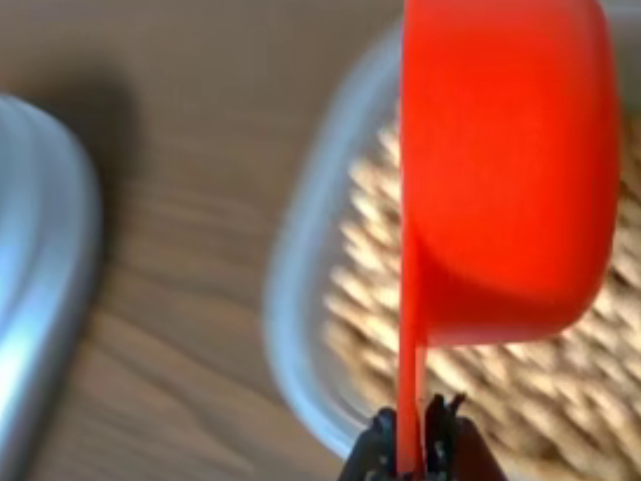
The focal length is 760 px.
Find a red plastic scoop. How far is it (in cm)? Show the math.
Location: (505, 92)
Opposite edges: (402, 212), (614, 215)
Apparent size = √((614 − 402)² + (215 − 212)²) = 212 px
Actual size ≈ 2.9 cm
Distance from the camera = focal length × actual size ÷ apparent size = 760 × 2.9 ÷ 212 = 10.4 cm
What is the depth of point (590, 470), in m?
0.16
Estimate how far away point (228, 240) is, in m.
0.29
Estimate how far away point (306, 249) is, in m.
0.18
